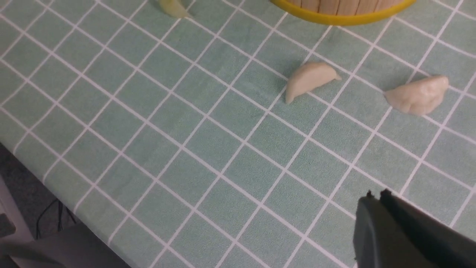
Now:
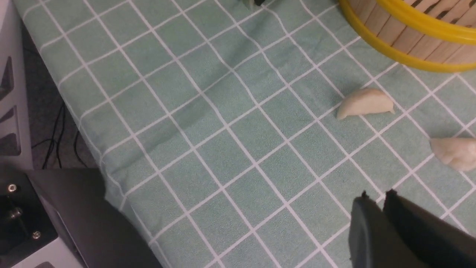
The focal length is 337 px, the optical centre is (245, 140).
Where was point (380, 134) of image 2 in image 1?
[332, 105]
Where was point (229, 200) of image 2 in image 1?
[204, 219]
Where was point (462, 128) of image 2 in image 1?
[414, 70]
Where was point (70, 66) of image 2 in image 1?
[16, 136]
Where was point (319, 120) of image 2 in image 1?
[269, 110]
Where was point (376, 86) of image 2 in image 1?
[316, 58]
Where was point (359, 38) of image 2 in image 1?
[286, 14]
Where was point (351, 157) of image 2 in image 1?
[310, 137]
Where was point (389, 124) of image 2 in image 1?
[339, 92]
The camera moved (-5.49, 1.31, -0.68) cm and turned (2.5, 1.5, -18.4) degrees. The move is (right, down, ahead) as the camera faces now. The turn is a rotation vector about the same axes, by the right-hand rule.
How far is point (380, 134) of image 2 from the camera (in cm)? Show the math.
Match in image 1: (332, 105)
Lens distortion: small
With the camera's turn undone = (332, 105) rotated by (-2.5, -1.5, 18.4) degrees = (327, 147)
Disparity in x = 327 - 380 = -53 px
Pixels from centre = 327 - 245 = 82 px
Depth = (focal length * move right - pixels from centre * move ahead) / disparity = (337 * (-5.49) - 82 * (-0.68)) / (-53) = (-1850.13 - (-55.76)) / (-53) = -1794.37 / (-53) = 33.9 cm
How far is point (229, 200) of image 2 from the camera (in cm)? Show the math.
Match in image 1: (204, 219)
Lens distortion: small
With the camera's turn undone = (204, 219) rotated by (-2.5, -1.5, 18.4) degrees = (169, 216)
Disparity in x = 169 - 229 = -60 px
Pixels from centre = 169 - 245 = -76 px
Depth = (focal length * move right - pixels from centre * move ahead) / disparity = (337 * (-5.49) - (-76) * (-0.68)) / (-60) = (-1850.13 - 51.68) / (-60) = -1901.81 / (-60) = 31.7 cm
